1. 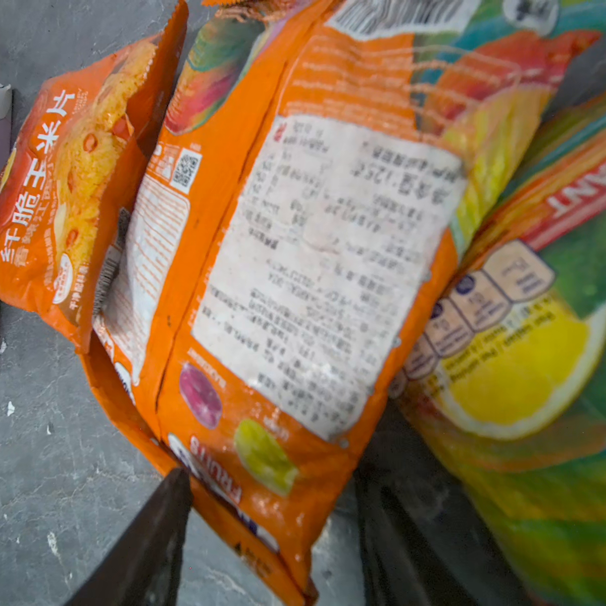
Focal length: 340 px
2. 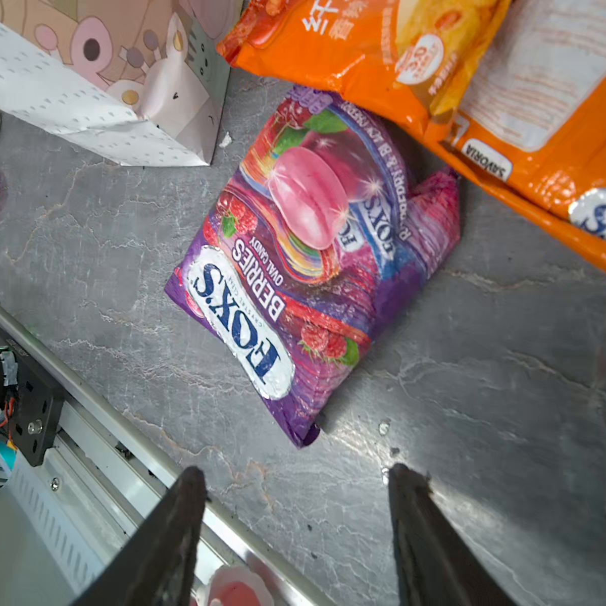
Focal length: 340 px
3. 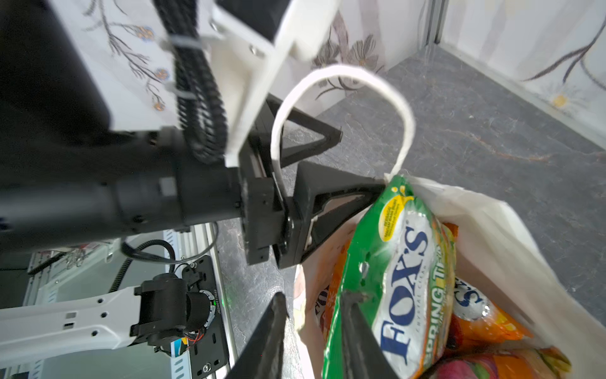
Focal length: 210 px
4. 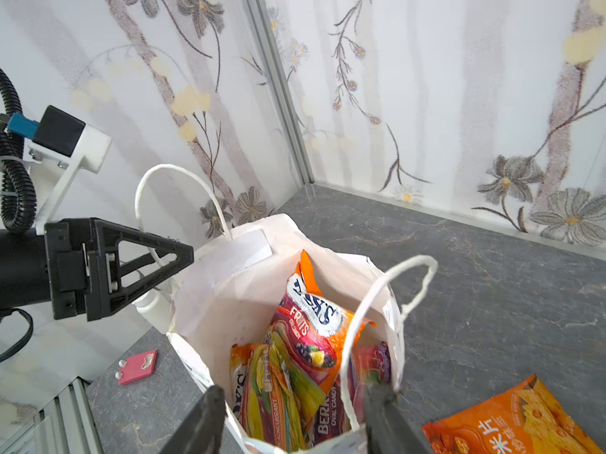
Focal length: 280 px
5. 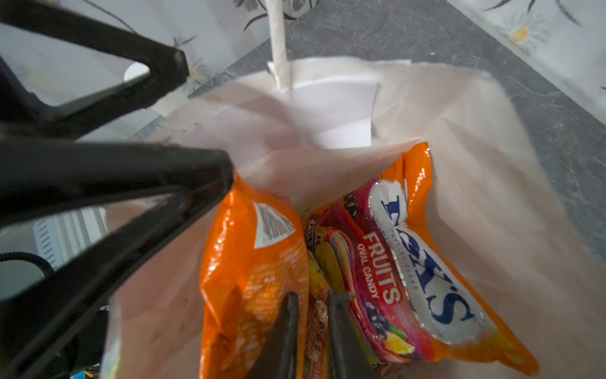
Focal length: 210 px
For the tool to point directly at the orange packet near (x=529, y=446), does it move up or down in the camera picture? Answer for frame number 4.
Down.
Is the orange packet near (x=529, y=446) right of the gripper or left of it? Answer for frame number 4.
Right.
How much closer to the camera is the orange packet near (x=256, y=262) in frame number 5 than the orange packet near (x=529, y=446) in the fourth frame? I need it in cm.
21.9 cm.
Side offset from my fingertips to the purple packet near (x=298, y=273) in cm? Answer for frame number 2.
Right 0.4 cm.
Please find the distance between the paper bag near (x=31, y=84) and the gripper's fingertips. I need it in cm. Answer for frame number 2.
23.4 cm.
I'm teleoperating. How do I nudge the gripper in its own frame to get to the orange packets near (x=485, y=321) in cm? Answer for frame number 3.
Right 15.6 cm, then down 10.1 cm, then forward 5.4 cm.
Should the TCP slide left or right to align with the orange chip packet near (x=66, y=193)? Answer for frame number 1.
Left.
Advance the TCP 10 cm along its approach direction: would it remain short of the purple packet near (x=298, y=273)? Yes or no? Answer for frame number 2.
No.
